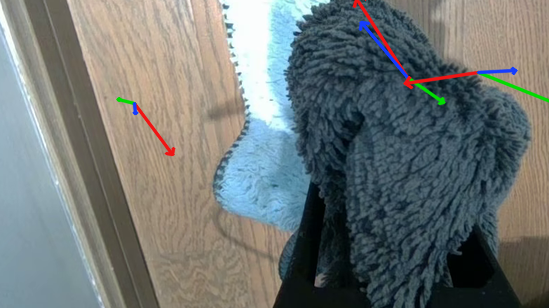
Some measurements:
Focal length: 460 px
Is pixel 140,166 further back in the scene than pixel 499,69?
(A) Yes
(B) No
(A)
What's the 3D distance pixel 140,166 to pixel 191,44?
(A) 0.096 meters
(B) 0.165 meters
(B)
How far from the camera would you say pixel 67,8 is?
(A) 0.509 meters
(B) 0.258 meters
(A)
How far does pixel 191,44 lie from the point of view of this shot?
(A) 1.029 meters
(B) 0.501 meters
(B)
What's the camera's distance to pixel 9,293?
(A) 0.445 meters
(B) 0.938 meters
(A)
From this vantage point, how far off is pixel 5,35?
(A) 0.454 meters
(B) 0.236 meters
(A)
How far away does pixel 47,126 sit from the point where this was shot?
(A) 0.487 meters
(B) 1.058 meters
(A)
